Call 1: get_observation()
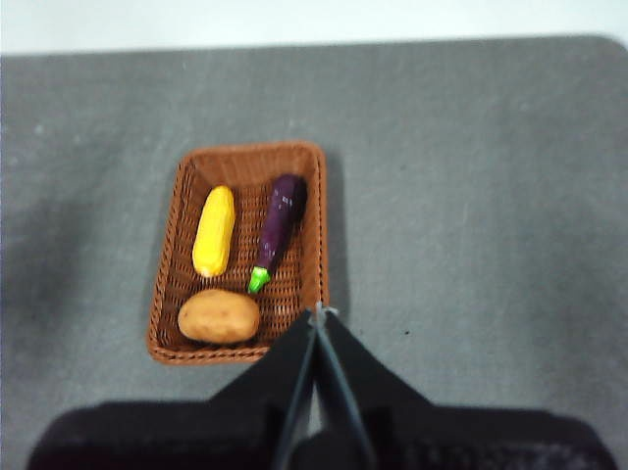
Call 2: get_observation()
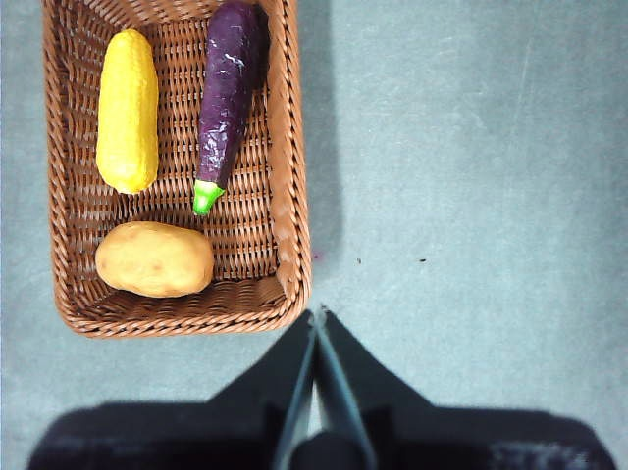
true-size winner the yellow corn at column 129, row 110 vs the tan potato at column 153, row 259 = yellow corn
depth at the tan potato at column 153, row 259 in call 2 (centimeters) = 32
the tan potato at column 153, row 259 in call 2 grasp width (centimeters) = 6
